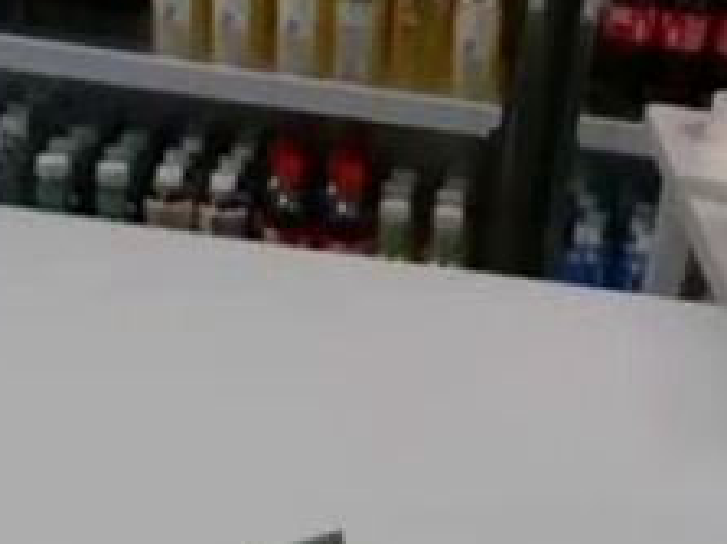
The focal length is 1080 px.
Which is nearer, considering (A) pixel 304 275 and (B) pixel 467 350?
(B) pixel 467 350

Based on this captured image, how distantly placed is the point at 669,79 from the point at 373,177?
16.98 inches

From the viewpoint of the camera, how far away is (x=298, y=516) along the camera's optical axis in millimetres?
417

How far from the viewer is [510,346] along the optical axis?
0.566 metres

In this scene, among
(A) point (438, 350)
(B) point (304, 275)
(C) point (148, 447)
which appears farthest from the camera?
(B) point (304, 275)

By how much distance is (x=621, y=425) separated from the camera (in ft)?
1.638

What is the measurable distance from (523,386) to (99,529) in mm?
217

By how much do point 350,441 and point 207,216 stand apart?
0.959 meters

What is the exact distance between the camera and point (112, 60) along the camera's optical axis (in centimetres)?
133.4

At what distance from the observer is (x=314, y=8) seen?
1314 millimetres

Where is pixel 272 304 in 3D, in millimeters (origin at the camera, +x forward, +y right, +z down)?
(587, -46, 18)

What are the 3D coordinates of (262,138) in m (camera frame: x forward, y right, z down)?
(1.545, -0.132, -0.183)

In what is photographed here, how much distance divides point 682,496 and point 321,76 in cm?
97.5

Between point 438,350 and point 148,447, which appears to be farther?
point 438,350

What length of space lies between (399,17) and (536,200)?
275 millimetres

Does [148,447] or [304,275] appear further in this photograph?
[304,275]

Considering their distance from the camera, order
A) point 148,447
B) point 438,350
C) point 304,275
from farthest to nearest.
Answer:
1. point 304,275
2. point 438,350
3. point 148,447

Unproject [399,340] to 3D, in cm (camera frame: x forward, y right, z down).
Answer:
(56.2, 2.0, 3.6)

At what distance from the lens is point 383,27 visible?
1.324 metres

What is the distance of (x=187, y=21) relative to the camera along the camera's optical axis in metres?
1.339

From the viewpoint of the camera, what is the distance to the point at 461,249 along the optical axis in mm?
1402

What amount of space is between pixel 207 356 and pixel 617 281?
37.35 inches

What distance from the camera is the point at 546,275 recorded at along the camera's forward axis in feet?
4.252
